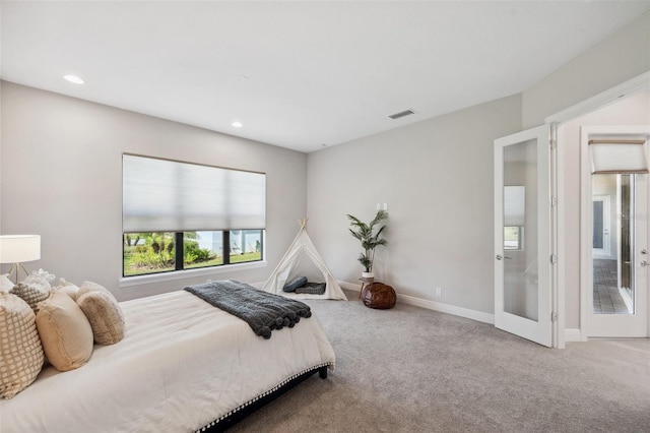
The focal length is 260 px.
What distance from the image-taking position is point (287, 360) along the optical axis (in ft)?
6.38

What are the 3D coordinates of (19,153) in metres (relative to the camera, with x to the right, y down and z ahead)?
(-3.30, -0.68, 2.82)

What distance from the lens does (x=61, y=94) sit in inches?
120

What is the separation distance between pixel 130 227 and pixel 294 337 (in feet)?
9.59

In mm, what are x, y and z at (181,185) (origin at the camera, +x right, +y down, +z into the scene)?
(-2196, -473, 3988)

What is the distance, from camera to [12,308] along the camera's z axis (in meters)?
1.24

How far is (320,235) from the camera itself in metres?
5.49

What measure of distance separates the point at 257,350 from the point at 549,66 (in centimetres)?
367

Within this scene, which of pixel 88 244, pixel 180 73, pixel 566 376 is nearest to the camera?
pixel 566 376

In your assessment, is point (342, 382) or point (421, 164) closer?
point (342, 382)

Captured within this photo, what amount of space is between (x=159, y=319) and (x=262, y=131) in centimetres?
323

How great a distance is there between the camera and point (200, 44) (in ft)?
7.18

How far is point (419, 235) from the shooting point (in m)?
4.00

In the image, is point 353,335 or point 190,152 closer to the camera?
point 353,335

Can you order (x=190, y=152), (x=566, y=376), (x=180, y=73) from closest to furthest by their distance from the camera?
(x=566, y=376) → (x=180, y=73) → (x=190, y=152)

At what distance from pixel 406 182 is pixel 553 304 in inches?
91.3

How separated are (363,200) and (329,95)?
213 centimetres

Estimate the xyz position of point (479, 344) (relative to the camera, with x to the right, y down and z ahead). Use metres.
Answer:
(1.65, 1.36, 2.79)

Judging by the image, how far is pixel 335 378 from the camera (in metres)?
2.20

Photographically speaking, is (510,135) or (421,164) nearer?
(510,135)

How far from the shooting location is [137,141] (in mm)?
3586

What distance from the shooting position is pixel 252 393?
172 cm

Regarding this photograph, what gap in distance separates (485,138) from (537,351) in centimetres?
248
